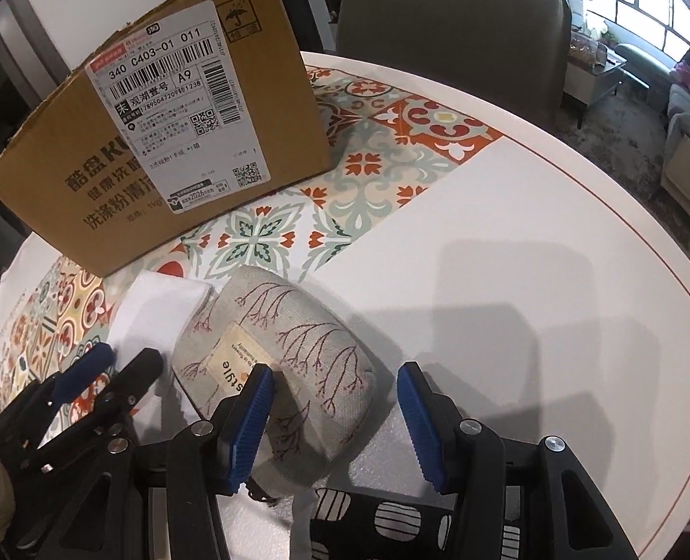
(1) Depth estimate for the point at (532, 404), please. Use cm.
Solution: 11 cm.
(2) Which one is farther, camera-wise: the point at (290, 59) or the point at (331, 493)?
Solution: The point at (290, 59).
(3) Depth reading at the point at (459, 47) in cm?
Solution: 25 cm.
